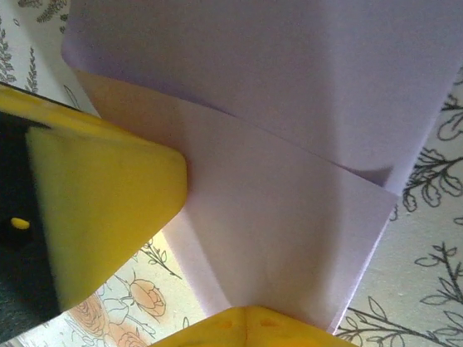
Q: How far does the camera sit from the paper at (348, 79)? Give it in cm. Just the number.
A: 5.9
Q: Where is the paper at (348, 79) left-right relative to the gripper fingers, and how far? Give it in cm. Just the number. Count right as positive.
A: 1.8
Q: In camera terms, does the TCP go up or down to point at the paper at (348, 79)?
A: up
